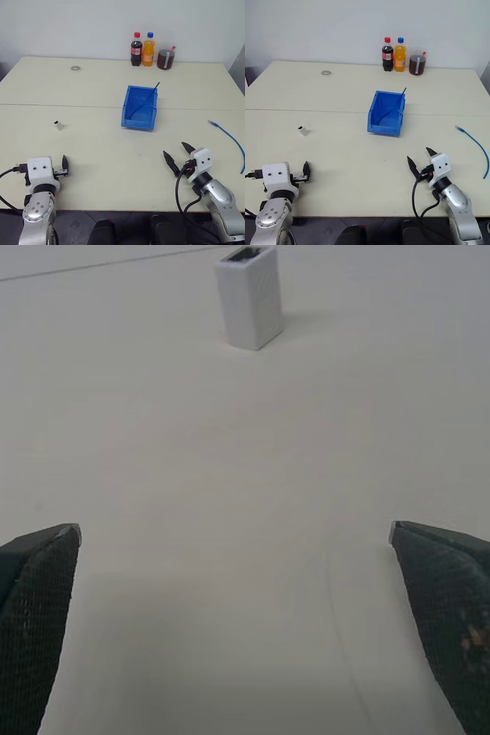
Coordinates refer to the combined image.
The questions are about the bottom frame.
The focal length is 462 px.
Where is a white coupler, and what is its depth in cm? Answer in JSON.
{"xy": [250, 296], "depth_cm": 19.1}
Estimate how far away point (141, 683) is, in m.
0.097
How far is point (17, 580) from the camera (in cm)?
6.9
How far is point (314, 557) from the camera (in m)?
0.121
